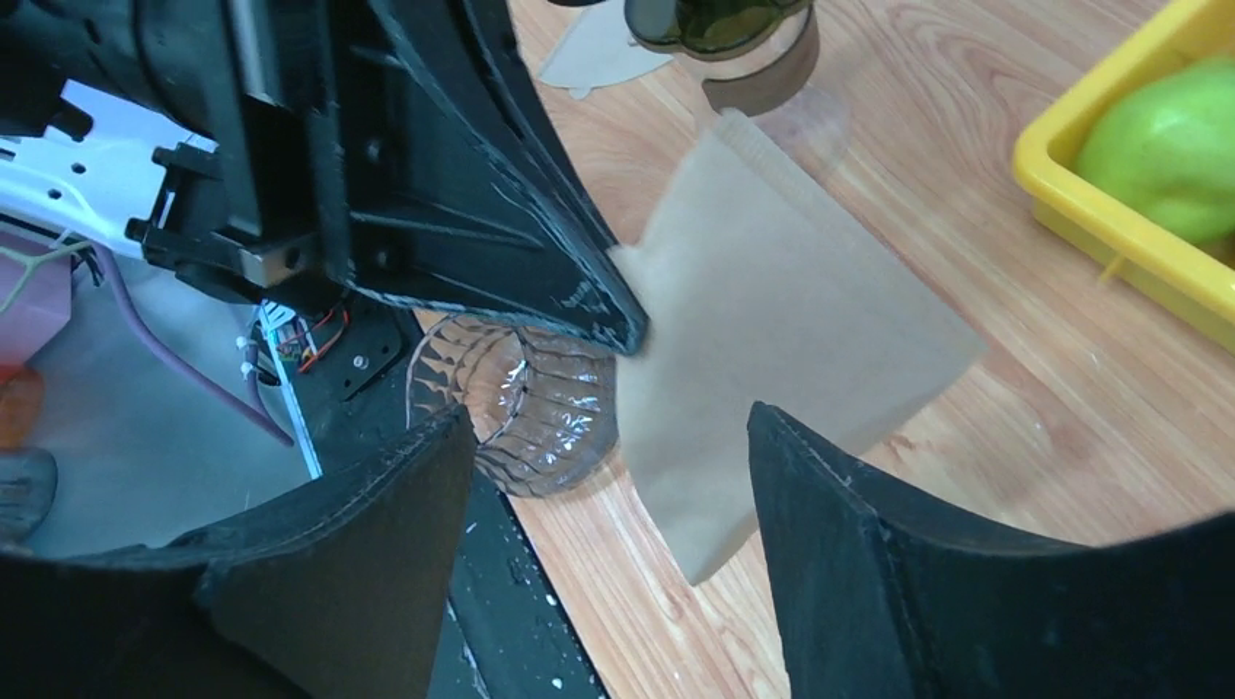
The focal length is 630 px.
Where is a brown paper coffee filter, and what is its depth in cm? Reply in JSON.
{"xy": [800, 324], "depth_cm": 16.0}
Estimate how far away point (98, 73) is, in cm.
17.0
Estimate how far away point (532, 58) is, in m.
0.491
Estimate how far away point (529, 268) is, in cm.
16.3
